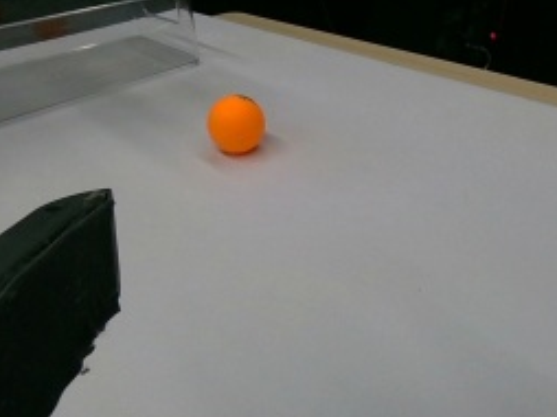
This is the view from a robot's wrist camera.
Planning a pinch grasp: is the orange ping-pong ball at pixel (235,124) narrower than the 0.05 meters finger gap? yes
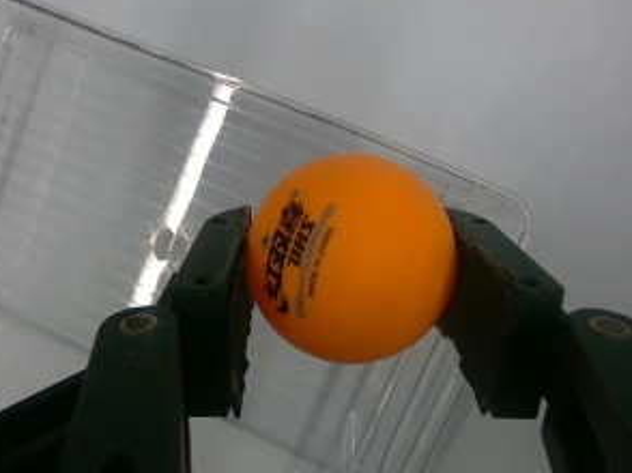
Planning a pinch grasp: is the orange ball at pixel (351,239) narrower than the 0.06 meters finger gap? yes
